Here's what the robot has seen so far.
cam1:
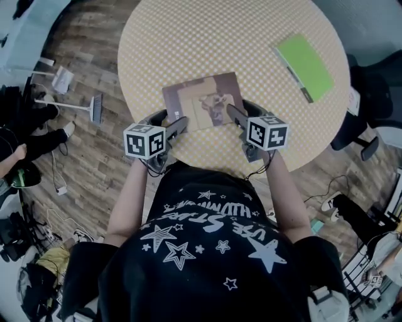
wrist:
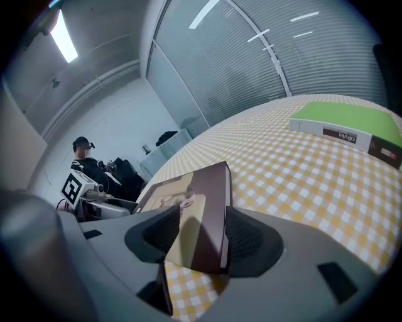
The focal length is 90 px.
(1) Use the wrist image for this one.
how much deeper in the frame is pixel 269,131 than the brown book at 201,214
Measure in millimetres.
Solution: 119
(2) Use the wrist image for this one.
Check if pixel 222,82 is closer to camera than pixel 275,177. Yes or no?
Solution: No
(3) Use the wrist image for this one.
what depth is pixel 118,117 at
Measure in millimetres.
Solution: 1689
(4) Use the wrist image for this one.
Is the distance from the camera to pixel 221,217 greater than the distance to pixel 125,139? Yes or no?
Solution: No
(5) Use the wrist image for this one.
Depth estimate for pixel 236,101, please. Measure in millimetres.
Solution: 853
